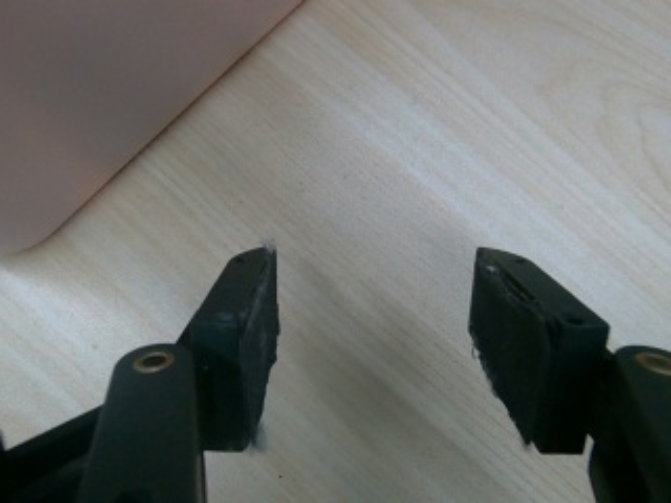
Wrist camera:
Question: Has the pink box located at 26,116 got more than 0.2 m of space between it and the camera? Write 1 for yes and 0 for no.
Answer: 0

